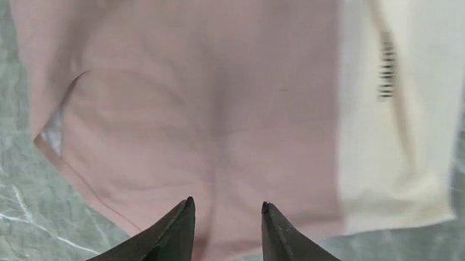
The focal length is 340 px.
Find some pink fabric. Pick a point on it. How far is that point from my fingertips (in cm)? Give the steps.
Where the fingertips would meet: pixel (228, 209), depth ~ 14.9 cm
Pink fabric: pixel (185, 75), depth ~ 21.6 cm
Ahead = object depth - fingertip depth = 21.6 - 14.9 = 6.7 cm
Right of the fingertips ~ -3.1 cm
Down from the fingertips ~ -7.8 cm
Distance = sqrt(ahead**2 + right**2 + down**2) = sqrt(6.7**2 + (-3.1)**2 + (-7.8)**2) = 10.7 cm
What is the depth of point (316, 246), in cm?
9.4
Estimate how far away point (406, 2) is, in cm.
20.2
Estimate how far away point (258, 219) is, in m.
0.24
